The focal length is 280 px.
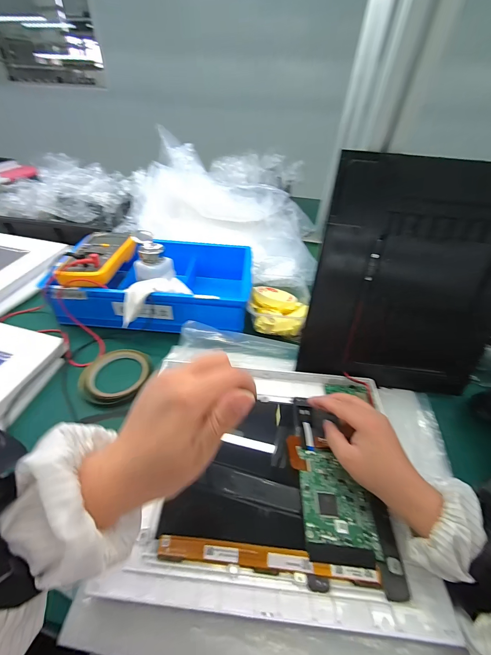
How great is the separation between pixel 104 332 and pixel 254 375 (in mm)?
282

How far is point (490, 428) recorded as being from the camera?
0.402 metres

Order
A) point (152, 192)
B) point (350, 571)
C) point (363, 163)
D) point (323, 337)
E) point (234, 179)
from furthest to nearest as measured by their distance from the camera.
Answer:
point (234, 179) → point (152, 192) → point (323, 337) → point (363, 163) → point (350, 571)

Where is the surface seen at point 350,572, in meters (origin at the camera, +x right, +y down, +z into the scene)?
(0.093, 0.219, 0.268)

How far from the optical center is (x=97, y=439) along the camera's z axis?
0.674 feet

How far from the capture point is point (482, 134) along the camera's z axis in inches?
21.94

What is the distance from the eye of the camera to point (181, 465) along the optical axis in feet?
0.540

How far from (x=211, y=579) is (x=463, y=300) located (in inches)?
16.64

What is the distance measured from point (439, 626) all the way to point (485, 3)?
85.7 centimetres

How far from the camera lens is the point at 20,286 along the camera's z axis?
539 millimetres

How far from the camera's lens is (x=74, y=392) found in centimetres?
39.7

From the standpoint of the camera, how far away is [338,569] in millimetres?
268

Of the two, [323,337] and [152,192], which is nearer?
[323,337]

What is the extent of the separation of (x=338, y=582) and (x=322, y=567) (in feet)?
0.053

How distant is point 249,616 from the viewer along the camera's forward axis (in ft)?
0.792

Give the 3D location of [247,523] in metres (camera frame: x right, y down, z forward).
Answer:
(0.002, 0.604, 0.899)

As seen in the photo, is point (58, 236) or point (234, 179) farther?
point (234, 179)

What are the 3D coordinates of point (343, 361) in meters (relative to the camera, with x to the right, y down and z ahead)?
(0.137, 0.046, 0.410)

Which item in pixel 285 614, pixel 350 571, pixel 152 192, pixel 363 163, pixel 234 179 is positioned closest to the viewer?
pixel 285 614

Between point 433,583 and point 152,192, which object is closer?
point 433,583

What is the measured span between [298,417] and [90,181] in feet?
2.565

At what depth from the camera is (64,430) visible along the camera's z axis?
0.182 metres

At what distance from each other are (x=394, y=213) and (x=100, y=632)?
0.484m
